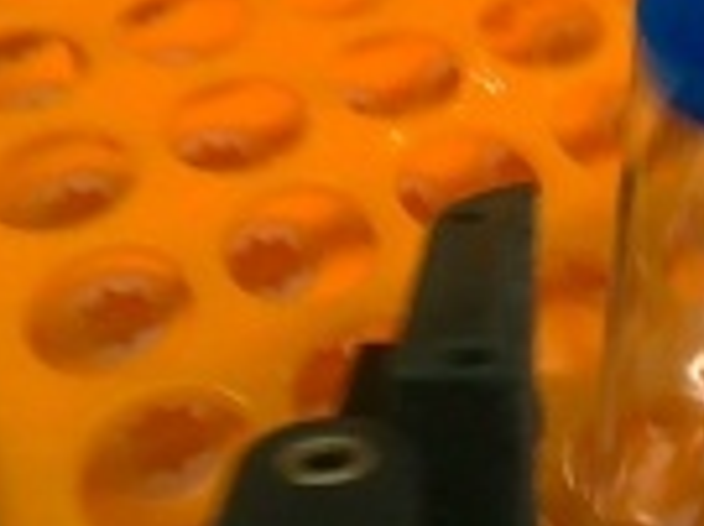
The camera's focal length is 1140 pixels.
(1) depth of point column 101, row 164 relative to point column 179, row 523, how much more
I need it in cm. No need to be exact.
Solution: ~3 cm
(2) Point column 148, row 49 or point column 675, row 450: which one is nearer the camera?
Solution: Point column 675, row 450
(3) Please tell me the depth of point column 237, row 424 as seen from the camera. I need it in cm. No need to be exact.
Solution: ~13 cm
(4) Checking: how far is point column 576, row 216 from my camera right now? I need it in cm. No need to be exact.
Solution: ~13 cm
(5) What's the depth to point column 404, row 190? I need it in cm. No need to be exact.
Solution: ~14 cm
